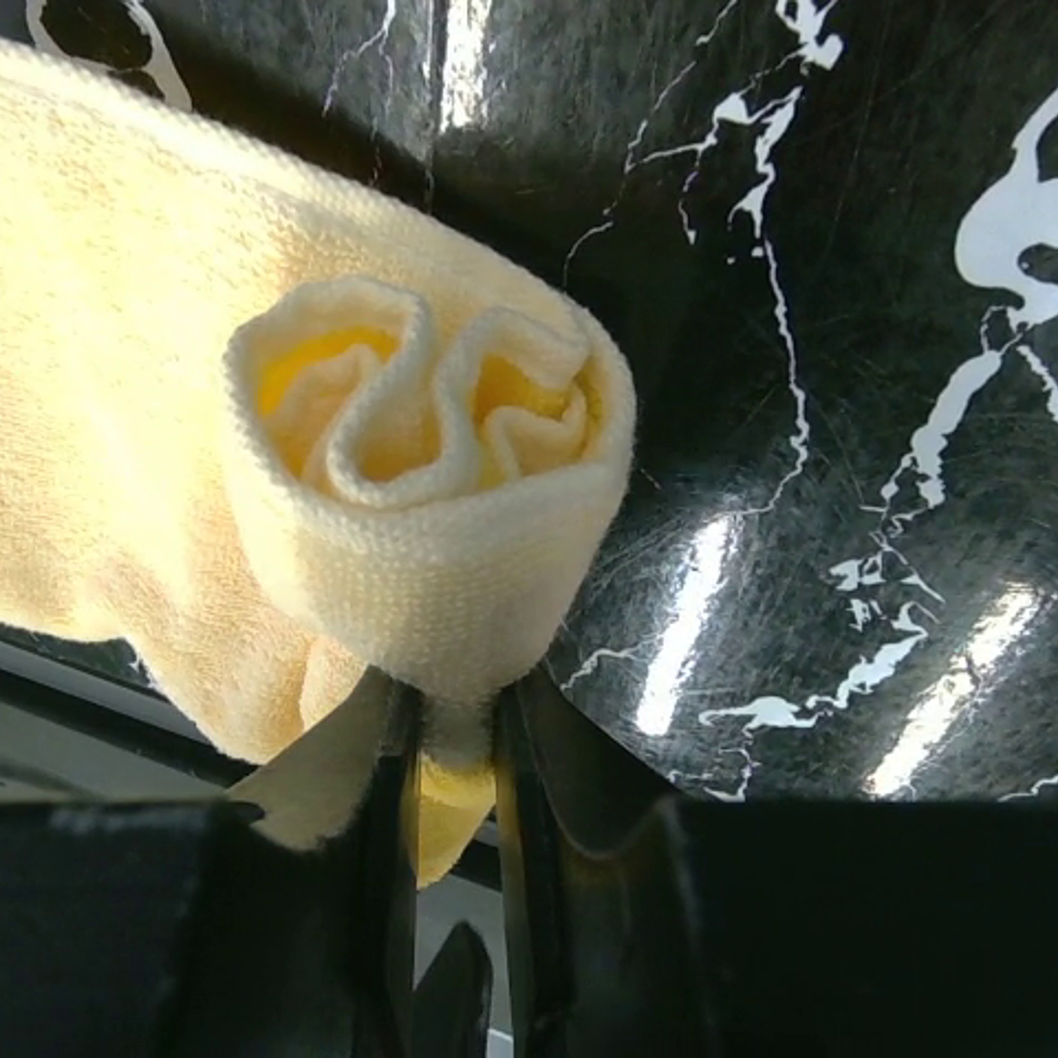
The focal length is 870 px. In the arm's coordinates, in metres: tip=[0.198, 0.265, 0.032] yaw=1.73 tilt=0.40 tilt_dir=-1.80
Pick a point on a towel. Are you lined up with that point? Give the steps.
Towel: pixel (199, 402)
Where the gripper would land: (506, 559)
Error right in the image ≈ -0.048 m
Error up in the image ≈ 0.036 m
Image right, in the arm's axes = (cos(yaw), sin(yaw)) = (cos(1.73), sin(1.73)) = (-0.159, 0.987)
Image up, in the arm's axes = (-sin(yaw), cos(yaw)) = (-0.987, -0.159)
Move = error right × image right + error up × image up = -0.048 × (-0.159, 0.987) + 0.036 × (-0.987, -0.159) = (-0.028, -0.053) m
Target = tip + move = (0.198, 0.265) + (-0.028, -0.053) = (0.170, 0.212) m
Length of the move = √((-0.028)² + (-0.053)²) = 0.060 m
Lined up (within 0.02 m)? 0.060 ≥ 0.02, so no
